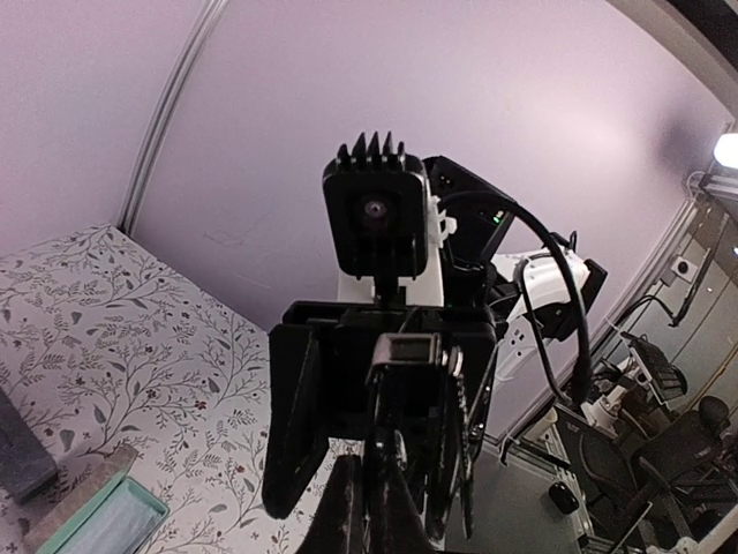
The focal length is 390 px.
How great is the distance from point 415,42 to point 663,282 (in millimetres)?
685

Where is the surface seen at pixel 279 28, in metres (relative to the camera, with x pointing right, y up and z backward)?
(-0.168, 0.475, -0.656)

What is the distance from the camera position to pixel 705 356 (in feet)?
9.268

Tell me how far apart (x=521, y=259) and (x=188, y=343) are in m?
0.536

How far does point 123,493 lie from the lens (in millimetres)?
335

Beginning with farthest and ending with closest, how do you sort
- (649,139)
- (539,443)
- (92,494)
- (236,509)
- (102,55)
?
(539,443)
(649,139)
(102,55)
(236,509)
(92,494)

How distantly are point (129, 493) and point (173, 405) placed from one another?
16.4 centimetres

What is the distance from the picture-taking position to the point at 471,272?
24.6 centimetres

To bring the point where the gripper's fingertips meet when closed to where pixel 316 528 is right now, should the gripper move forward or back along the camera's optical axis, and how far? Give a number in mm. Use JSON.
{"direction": "back", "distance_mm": 32}

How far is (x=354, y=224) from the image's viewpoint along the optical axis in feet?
0.494

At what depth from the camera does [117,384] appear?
0.460m

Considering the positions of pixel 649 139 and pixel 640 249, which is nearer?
pixel 649 139

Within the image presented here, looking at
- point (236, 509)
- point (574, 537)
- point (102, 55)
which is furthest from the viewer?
point (574, 537)

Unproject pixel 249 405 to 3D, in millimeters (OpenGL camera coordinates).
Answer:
(-183, -211, -578)

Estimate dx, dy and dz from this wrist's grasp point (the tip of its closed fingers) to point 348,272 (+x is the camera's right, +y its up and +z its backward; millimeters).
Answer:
(-8, 51, -80)

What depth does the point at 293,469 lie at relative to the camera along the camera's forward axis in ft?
0.434

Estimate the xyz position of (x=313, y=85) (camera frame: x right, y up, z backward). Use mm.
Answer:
(-99, 350, -682)

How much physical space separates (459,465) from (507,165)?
65.1 cm

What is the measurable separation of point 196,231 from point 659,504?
3.063 meters

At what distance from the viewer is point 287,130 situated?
2.343 feet

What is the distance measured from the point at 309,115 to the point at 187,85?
29.1 cm

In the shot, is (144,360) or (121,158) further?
(121,158)

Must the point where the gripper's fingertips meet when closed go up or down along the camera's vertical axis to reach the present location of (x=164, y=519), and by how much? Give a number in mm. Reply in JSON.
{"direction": "down", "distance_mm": 227}

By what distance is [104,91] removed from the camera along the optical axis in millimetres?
544

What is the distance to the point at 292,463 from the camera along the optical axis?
5.17 inches

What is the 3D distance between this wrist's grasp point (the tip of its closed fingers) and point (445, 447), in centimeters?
3.6

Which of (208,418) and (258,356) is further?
(258,356)
